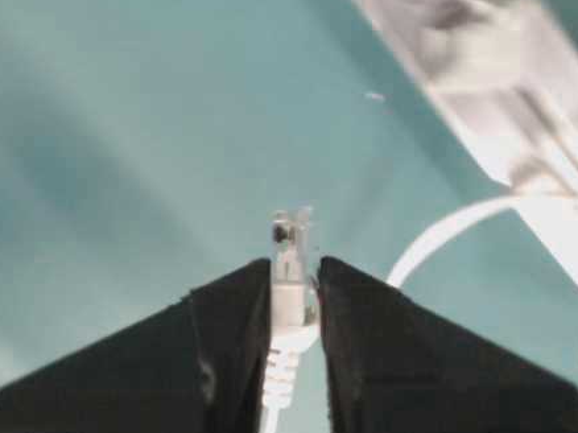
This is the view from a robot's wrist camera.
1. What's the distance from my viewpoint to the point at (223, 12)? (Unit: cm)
22.3
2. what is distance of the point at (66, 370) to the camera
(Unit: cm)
8.9
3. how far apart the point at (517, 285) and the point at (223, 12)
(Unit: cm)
11.1
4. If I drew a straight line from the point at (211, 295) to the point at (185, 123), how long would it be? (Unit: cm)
12.0
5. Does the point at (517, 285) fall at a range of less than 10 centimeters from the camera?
no
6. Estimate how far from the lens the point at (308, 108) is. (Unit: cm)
22.9
